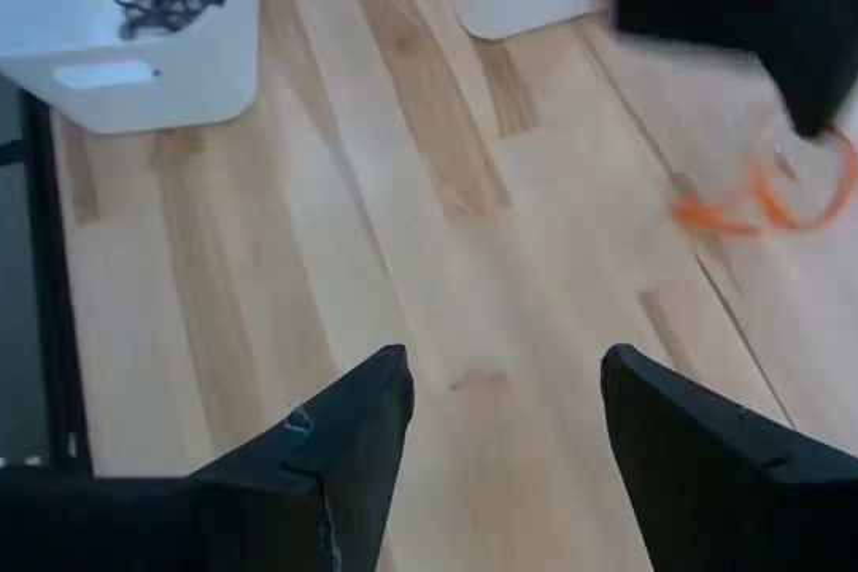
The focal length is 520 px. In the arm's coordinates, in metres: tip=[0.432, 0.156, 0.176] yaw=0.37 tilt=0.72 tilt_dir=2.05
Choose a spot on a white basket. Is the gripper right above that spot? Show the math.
White basket: at (156, 81)
Spot straight below the gripper: (516, 436)
Gap right in the image ≈ -0.209 m
Gap up in the image ≈ 0.199 m
Image right, in the arm's axes = (cos(yaw), sin(yaw)) = (cos(0.37), sin(0.37)) = (0.932, 0.362)
Image up, in the arm's axes = (-sin(yaw), cos(yaw)) = (-0.362, 0.932)
Move = gap right × image right + gap up × image up = -0.209 × (0.932, 0.362) + 0.199 × (-0.362, 0.932) = (-0.267, 0.110) m
Goal = tip + move = (0.432, 0.156) + (-0.267, 0.110) = (0.165, 0.266) m
Length of the move = √((-0.267)² + 0.110²) = 0.289 m
Lined up (within 0.02 m)? 0.289 ≥ 0.02, so no
